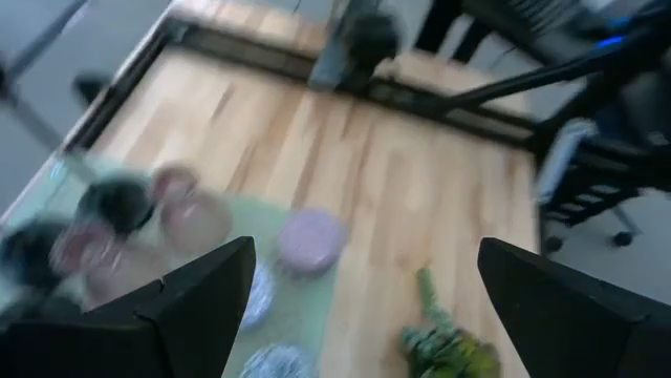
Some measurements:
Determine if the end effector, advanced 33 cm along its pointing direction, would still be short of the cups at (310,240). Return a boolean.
False

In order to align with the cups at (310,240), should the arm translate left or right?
Left

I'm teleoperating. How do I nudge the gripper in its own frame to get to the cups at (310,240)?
3.6 cm to the left, 9.3 cm down, 18.2 cm forward

